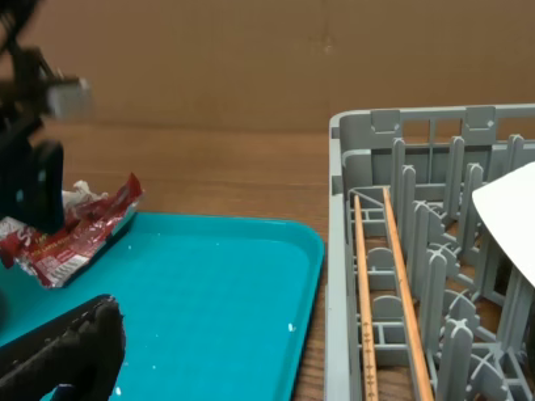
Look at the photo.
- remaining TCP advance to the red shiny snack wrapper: 228 mm
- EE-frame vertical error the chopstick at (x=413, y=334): down by 132 mm
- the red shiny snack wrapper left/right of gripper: left
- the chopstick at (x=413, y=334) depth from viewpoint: 260 mm
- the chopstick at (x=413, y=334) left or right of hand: right
